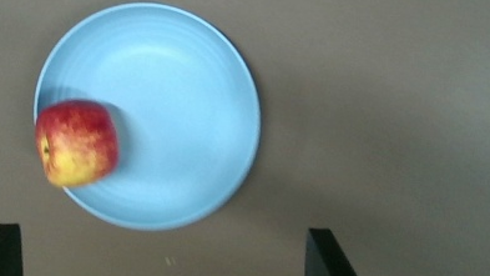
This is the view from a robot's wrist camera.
What is the depth gap between the gripper fingertips and the light blue plate located at <175, 85>, along the approach direction only in cm? Answer in JSON. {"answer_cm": 26.8}
What about the apple located at <75, 130>, within 50cm of the jaw tips? Answer in JSON. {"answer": true}
What up/down adjustment of the end effector, in its own frame, centers it on the light blue plate located at <175, 85> in cm? Answer in JSON. Use signs: + is down. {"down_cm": -2.7}
